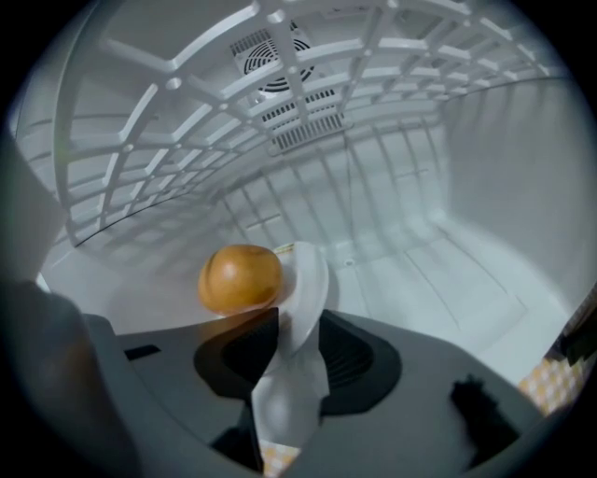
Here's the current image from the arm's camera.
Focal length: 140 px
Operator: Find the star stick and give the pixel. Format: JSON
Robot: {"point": null}
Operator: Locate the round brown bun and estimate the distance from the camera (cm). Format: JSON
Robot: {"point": [240, 277], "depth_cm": 8.8}
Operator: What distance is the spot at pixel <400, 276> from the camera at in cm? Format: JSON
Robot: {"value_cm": 12.2}
